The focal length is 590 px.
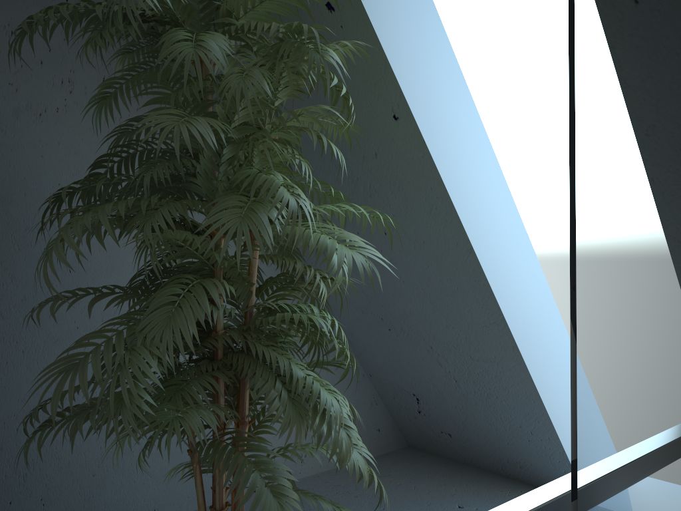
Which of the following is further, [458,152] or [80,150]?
[80,150]

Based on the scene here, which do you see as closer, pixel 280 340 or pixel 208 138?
pixel 208 138

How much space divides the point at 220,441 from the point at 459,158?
1.28 metres

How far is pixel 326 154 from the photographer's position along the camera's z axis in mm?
2381

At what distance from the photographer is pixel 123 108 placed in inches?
96.8

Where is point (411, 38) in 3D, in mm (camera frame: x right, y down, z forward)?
(239, -725, 1968)

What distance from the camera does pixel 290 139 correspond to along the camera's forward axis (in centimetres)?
143

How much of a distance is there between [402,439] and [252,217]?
2.69 m

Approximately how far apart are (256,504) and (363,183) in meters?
1.36

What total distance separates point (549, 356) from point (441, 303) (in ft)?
1.69

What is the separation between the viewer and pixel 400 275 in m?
2.57

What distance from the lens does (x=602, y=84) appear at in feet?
1.55

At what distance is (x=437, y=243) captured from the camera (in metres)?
2.28

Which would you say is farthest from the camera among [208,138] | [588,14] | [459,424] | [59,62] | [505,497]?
[459,424]

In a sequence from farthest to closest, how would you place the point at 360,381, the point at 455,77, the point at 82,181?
the point at 360,381 > the point at 455,77 > the point at 82,181

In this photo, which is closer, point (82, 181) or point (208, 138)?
point (208, 138)

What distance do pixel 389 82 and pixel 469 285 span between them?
86 cm

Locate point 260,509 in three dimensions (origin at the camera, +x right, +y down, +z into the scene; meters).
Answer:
(-0.18, 0.56, 1.30)

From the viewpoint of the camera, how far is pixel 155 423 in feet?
4.08

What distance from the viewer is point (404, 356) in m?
2.96

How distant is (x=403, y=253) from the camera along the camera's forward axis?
96.7 inches

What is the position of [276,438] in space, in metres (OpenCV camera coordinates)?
(-0.32, 0.91, 2.94)

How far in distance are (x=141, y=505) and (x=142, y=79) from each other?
6.16ft
